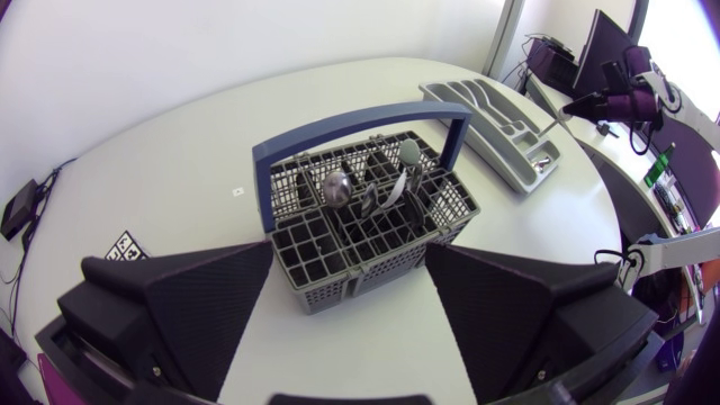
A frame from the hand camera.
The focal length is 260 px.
> Out of the round spoon bowl seen at [336, 185] and the spot at pixel [495, 186], which one is the farther away?
spot at pixel [495, 186]
> Does the spot at pixel [342, 176] lie beyond 40 centimetres of the camera? Reply YES or NO.
NO
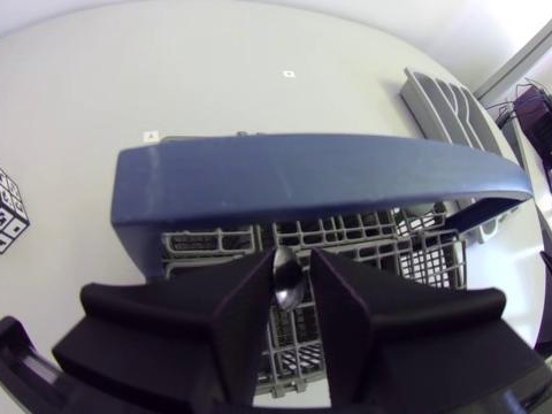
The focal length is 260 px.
> Out of the spot at pixel [368, 238] and the spot at pixel [478, 119], which one is the farther away?
spot at pixel [478, 119]
> Does the spot at pixel [421, 53] lie beyond 100 centimetres of the camera? Reply YES or NO.
NO
